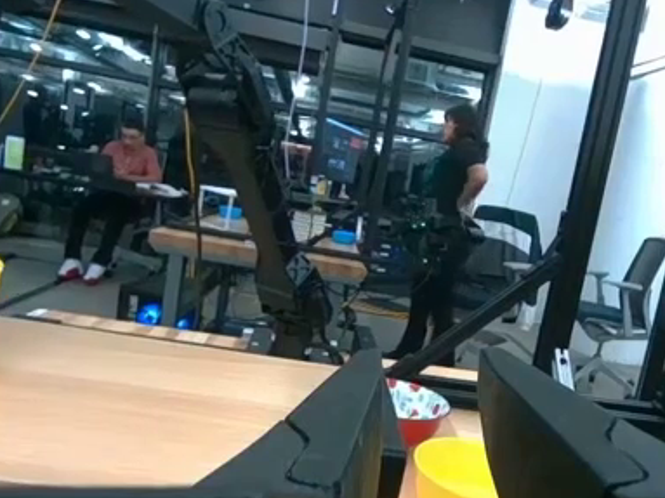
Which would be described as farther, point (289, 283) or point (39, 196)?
point (39, 196)

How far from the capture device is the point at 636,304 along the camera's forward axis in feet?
10.473

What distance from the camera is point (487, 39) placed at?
4454 millimetres

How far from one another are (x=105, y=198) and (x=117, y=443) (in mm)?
5245

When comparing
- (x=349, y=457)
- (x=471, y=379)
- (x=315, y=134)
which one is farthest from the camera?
(x=315, y=134)

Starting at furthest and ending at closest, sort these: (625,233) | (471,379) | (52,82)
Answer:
1. (52,82)
2. (625,233)
3. (471,379)

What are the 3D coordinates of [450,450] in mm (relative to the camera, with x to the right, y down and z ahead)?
(115, 195, 527)

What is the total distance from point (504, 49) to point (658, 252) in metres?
2.077

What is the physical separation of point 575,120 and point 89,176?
4.090 m

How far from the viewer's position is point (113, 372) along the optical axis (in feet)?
1.102

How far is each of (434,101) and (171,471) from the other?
4.503 meters

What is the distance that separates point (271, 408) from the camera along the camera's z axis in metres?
0.315

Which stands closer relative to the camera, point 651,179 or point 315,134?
point 651,179

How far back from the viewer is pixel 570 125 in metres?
4.318

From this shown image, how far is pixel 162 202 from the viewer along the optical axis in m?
5.136

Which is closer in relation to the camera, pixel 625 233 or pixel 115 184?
pixel 625 233

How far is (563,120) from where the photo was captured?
170.24 inches

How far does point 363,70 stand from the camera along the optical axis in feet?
14.015

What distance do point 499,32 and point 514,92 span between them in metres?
0.511

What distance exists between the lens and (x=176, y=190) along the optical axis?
520.9cm

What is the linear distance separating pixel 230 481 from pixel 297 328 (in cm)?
69.4

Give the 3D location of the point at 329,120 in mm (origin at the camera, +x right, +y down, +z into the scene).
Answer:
(-15, -928, 4160)

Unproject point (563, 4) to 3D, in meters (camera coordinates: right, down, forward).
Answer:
(1.775, -1.879, 4.251)
